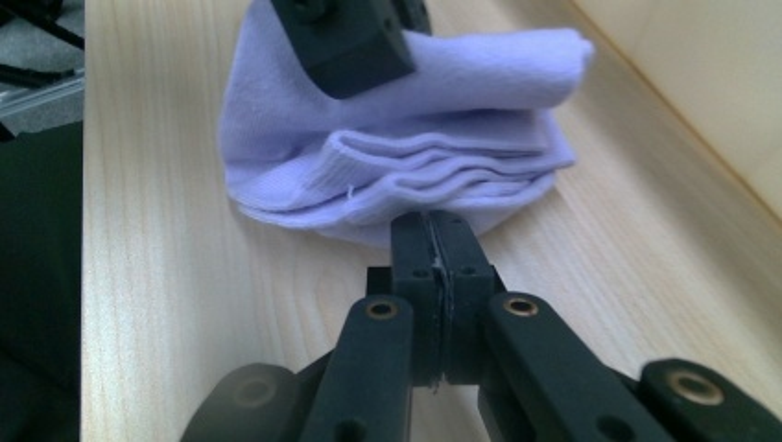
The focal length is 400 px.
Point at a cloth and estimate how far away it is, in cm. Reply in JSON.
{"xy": [447, 142], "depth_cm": 9.0}
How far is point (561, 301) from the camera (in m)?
0.112
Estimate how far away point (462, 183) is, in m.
0.091
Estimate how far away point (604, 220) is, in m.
0.123
